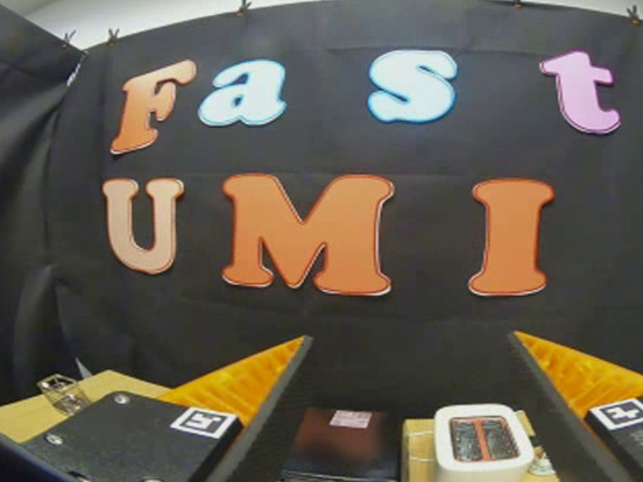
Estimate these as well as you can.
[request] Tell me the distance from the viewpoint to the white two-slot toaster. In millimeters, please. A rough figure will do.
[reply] 418 millimeters
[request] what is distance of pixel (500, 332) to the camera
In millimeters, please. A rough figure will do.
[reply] 693 millimeters
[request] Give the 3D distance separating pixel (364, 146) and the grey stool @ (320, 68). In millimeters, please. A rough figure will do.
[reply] No grey stool in this image
